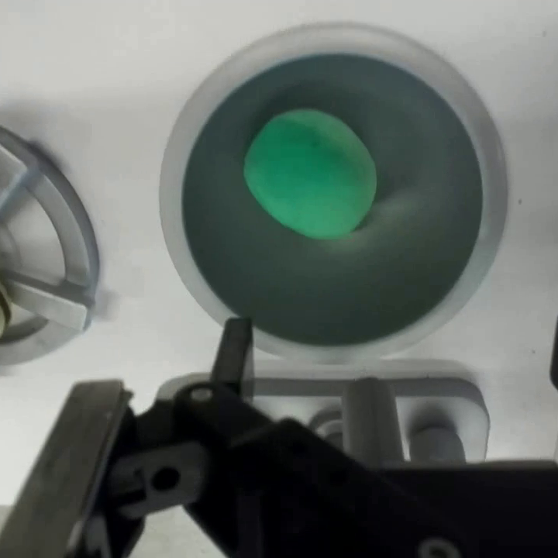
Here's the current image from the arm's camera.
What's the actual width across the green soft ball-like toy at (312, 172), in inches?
2.6in
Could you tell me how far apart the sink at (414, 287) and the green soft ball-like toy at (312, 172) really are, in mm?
76mm
